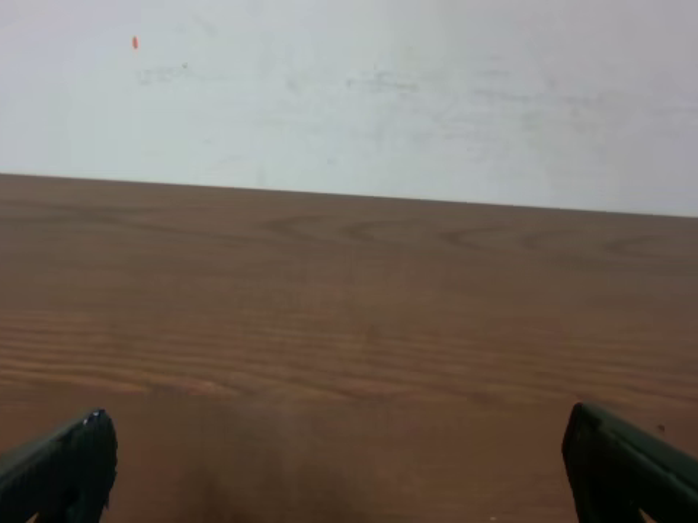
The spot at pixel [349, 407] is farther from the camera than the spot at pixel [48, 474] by 247 millimetres.
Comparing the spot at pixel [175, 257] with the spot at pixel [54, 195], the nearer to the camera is the spot at pixel [175, 257].
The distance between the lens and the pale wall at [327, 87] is 561 millimetres.
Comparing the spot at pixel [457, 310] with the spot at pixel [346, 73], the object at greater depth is the spot at pixel [346, 73].
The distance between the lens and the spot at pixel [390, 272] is 474 millimetres.
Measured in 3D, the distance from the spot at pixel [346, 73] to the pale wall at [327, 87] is 28 millimetres.
